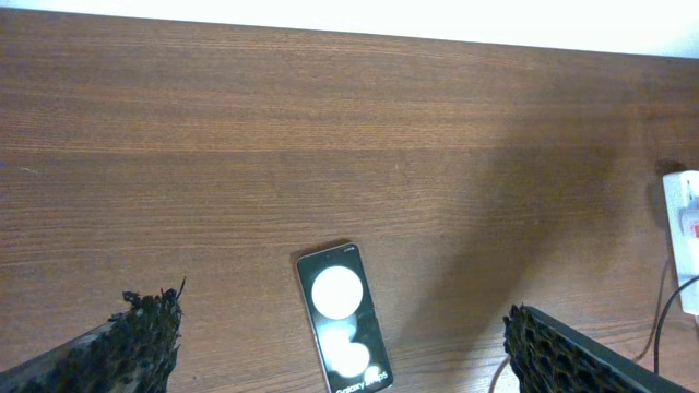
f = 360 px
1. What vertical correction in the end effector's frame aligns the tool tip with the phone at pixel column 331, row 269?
Down by 171 mm
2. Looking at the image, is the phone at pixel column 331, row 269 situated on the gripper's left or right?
Left
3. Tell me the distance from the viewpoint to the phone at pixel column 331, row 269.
392 mm
